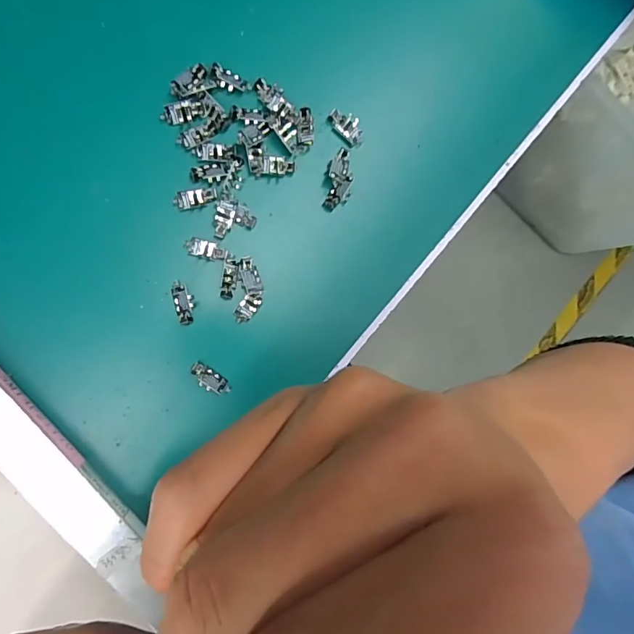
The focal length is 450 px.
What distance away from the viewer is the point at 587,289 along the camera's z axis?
123.4cm

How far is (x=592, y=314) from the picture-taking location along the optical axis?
1.331 meters

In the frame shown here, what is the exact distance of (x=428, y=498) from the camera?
0.076 m

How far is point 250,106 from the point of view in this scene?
28.9cm

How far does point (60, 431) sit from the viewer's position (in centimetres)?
25.2

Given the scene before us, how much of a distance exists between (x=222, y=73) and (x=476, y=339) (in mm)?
949

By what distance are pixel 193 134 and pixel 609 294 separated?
133.8 cm

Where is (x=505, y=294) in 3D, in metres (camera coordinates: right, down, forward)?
(0.451, -0.051, 1.141)

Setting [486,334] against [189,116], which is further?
[486,334]

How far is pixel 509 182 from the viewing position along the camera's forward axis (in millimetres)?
1076

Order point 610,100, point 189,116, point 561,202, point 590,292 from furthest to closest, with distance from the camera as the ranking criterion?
1. point 590,292
2. point 561,202
3. point 610,100
4. point 189,116

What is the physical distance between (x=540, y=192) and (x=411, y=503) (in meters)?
1.125

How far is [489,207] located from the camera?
109.2 centimetres

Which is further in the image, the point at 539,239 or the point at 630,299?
the point at 630,299

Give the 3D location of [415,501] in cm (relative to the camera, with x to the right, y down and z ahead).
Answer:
(1.6, 3.1, 7.6)

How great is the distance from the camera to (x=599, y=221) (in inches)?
40.01

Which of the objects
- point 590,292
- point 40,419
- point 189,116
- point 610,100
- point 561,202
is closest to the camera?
point 40,419

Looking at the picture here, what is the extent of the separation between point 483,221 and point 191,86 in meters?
0.932

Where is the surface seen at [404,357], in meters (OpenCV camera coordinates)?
(0.205, 0.101, 1.102)

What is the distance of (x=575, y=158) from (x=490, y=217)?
195 mm

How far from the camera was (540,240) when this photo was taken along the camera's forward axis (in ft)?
3.735

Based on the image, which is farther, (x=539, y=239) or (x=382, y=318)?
(x=539, y=239)

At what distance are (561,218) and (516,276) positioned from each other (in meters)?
0.155
